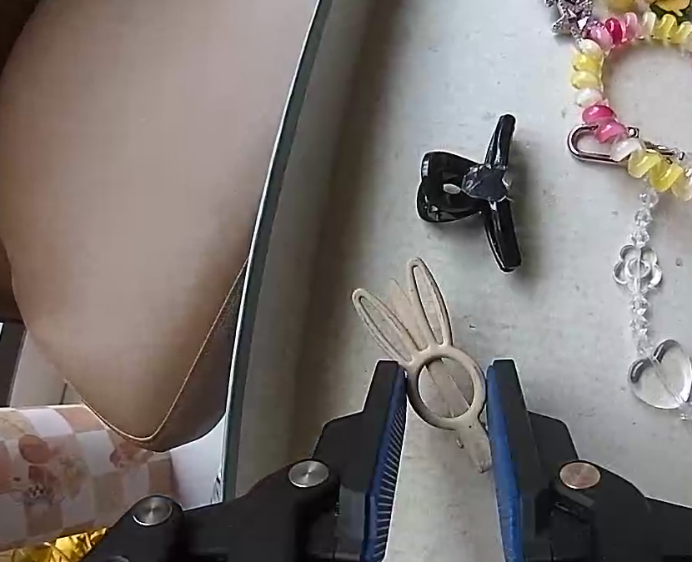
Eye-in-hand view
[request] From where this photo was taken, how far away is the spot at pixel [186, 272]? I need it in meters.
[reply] about 0.321 meters
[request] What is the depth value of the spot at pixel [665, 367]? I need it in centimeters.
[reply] about 12.3 centimeters
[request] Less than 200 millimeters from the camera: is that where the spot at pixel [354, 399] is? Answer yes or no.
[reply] yes
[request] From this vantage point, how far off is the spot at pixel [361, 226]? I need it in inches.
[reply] about 6.2 inches
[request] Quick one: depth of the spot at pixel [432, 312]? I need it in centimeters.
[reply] about 14.7 centimeters
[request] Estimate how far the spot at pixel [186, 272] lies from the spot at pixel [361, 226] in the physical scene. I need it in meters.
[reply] about 0.197 meters
